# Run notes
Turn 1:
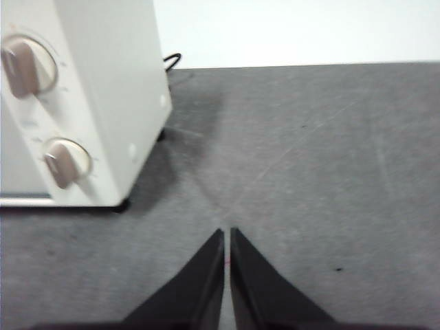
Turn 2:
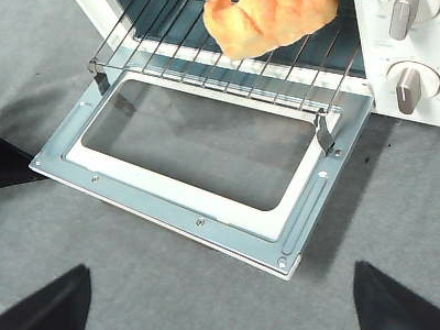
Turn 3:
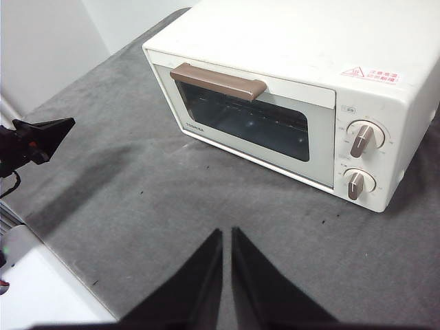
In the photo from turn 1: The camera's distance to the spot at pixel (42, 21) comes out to 192 millimetres.
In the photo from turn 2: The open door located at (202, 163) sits 476 millimetres from the camera.
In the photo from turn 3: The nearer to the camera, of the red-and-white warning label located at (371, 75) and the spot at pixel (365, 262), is the red-and-white warning label located at (371, 75).
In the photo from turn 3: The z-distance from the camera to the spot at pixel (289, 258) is 404 millimetres.
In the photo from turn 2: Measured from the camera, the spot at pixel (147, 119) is 529 millimetres away.
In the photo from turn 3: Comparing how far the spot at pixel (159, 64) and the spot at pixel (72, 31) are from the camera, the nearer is the spot at pixel (159, 64).
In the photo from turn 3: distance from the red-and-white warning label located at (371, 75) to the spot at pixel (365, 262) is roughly 224 millimetres
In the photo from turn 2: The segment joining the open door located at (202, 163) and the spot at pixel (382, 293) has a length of 379 millimetres.
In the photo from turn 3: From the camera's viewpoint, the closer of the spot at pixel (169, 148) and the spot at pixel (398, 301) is the spot at pixel (398, 301).
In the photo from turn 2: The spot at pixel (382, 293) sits 102 millimetres from the camera.
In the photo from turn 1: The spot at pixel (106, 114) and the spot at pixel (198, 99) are 307 millimetres apart.
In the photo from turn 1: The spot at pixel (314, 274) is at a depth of 238 millimetres.
